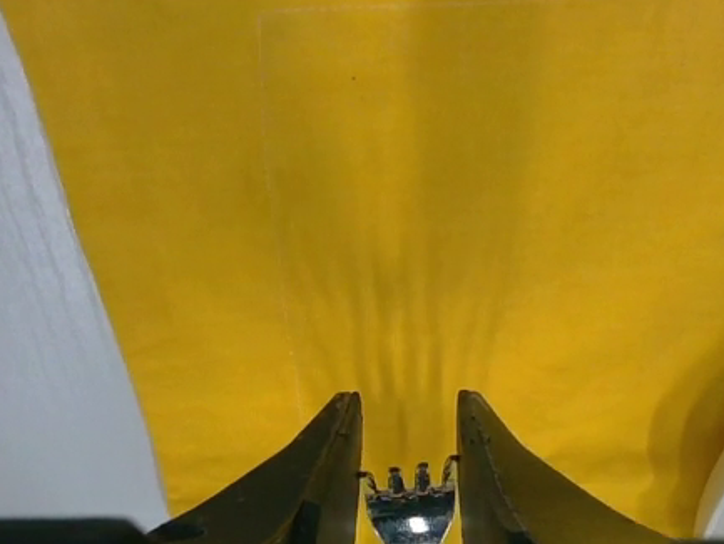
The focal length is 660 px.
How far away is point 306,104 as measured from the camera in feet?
0.473

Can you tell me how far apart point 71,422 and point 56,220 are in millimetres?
65

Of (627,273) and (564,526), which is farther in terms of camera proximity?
(627,273)

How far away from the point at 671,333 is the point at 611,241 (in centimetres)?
3.8

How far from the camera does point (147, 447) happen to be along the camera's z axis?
0.195 m

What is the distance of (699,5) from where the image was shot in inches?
5.35

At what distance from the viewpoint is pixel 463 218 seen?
159mm

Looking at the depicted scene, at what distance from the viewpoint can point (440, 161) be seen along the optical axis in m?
0.152

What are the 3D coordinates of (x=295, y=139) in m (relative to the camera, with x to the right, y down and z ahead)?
(-0.014, -0.029, 0.148)

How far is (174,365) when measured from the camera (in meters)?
0.178

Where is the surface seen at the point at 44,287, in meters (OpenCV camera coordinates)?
(-0.078, 0.004, 0.166)

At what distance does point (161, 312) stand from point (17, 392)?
5.1cm

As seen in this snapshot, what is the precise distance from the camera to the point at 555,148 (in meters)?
0.151

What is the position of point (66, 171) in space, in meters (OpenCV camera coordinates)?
(-0.065, -0.022, 0.150)

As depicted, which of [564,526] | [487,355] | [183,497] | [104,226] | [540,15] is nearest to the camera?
[564,526]

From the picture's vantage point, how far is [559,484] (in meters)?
0.088

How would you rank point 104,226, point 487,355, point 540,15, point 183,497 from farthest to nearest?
point 183,497 → point 487,355 → point 104,226 → point 540,15

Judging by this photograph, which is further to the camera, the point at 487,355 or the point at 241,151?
the point at 487,355

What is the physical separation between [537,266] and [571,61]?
0.051 metres

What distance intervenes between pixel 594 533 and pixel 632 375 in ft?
0.425

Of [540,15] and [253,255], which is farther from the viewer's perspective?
[253,255]

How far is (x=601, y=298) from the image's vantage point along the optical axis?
0.172 metres
